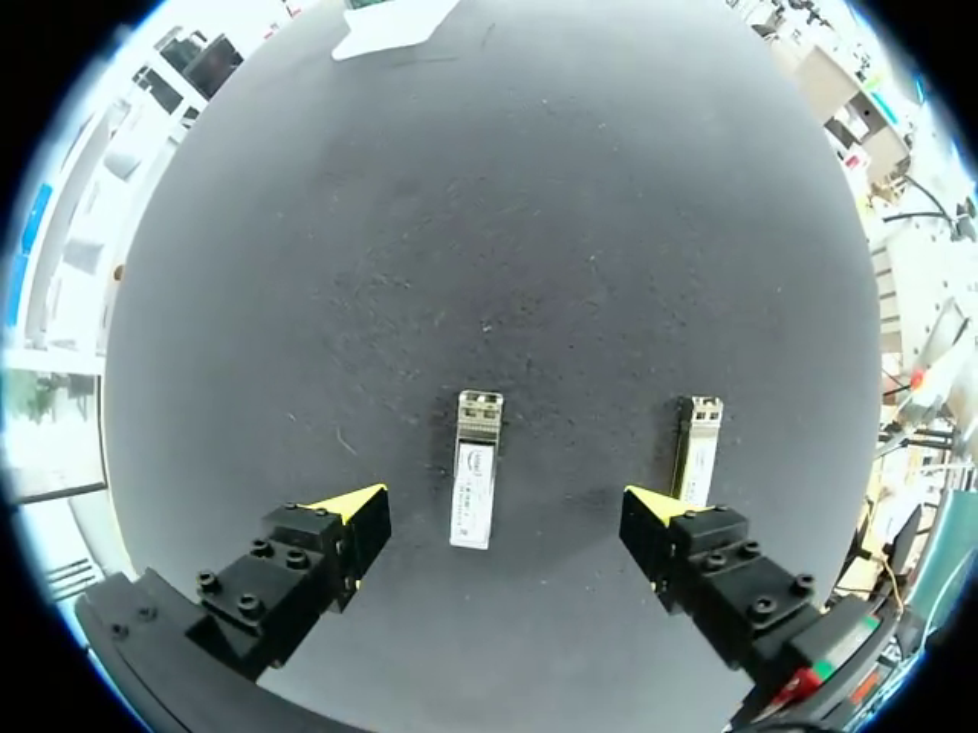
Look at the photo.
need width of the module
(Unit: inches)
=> 0.5 inches
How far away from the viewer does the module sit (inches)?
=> 4.0 inches
